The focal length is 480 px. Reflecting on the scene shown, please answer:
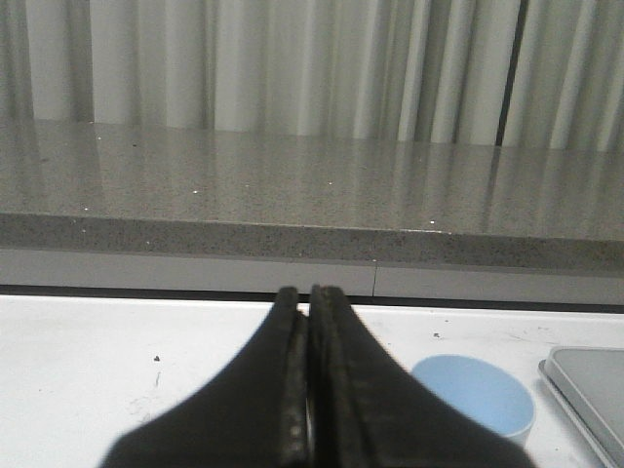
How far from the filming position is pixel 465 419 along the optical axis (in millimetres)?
67

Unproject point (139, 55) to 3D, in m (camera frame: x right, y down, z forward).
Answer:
(-0.391, -0.355, 1.089)

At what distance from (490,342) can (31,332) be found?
1.506 ft

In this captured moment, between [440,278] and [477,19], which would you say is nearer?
[440,278]

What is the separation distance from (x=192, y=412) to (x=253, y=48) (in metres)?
1.102

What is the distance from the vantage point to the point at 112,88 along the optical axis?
1081mm

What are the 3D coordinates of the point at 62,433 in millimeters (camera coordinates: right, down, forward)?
(-181, 160, 349)

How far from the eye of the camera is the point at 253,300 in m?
0.556

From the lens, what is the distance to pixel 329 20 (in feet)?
3.565

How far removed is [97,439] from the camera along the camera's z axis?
34.6 cm

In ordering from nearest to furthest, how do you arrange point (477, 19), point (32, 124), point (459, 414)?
point (459, 414), point (32, 124), point (477, 19)

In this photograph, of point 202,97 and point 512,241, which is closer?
point 512,241

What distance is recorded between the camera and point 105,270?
1.777ft

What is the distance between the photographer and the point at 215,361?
1.447 ft

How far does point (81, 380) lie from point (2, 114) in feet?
3.059

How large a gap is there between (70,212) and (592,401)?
52.0 cm

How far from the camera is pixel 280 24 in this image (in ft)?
3.583

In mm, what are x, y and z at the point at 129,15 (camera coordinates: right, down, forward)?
(-401, -431, 1053)

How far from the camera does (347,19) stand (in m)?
1.090

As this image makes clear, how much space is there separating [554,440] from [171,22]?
101.0cm

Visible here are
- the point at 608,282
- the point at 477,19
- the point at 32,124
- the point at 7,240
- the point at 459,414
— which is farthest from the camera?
the point at 477,19

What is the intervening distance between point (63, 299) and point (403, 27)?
2.971 feet

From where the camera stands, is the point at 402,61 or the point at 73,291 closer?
the point at 73,291
